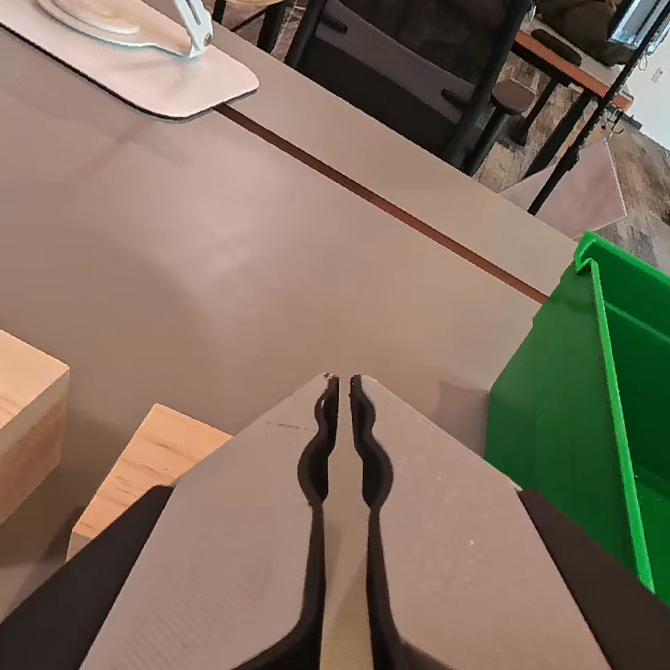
Of pixel 320,186 and pixel 418,622, the more remote from the camera is pixel 320,186.
Of pixel 529,273 and pixel 264,499, the more remote from the camera is pixel 529,273.
Of pixel 305,176 and pixel 321,496, the more remote from the camera is pixel 305,176.
